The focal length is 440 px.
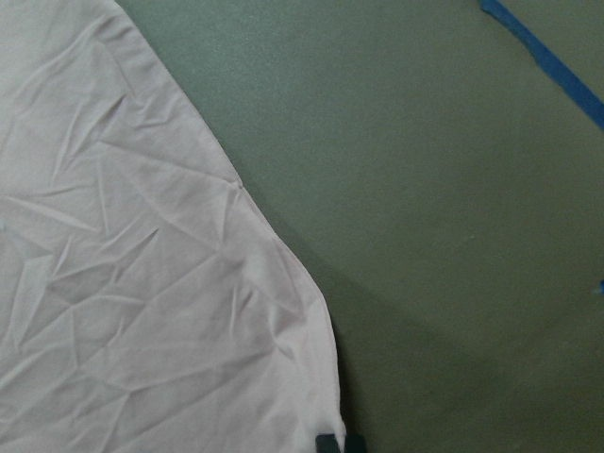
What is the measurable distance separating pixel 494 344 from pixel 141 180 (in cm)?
18.8

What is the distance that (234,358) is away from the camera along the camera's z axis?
0.668 ft

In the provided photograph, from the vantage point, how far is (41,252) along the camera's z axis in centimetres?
22.1

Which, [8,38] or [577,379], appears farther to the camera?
[8,38]

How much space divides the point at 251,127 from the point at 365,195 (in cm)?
6.9

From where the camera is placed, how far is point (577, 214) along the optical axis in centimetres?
20.5

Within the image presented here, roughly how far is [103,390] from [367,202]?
0.507 feet

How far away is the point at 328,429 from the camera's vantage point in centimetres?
18.5

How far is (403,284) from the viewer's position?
8.05 inches

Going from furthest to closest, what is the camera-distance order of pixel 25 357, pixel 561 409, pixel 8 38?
pixel 8 38 > pixel 25 357 > pixel 561 409

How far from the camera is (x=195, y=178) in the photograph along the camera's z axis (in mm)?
222

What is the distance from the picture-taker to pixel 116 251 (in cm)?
21.8

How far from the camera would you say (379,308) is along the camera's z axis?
203 millimetres

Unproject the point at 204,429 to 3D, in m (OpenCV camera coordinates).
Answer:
(-0.045, 0.094, 0.199)

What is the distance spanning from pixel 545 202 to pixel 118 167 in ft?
0.696

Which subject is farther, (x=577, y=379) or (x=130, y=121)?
(x=130, y=121)

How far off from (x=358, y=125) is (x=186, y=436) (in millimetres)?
169

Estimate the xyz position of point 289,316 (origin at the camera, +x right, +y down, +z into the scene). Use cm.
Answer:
(-0.7, 4.3, 20.4)

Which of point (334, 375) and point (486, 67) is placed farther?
point (486, 67)

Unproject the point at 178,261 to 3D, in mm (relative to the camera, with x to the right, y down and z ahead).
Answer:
(-61, 18, 214)

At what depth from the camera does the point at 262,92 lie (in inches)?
8.99

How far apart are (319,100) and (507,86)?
94 millimetres

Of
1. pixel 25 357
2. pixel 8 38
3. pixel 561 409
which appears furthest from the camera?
pixel 8 38
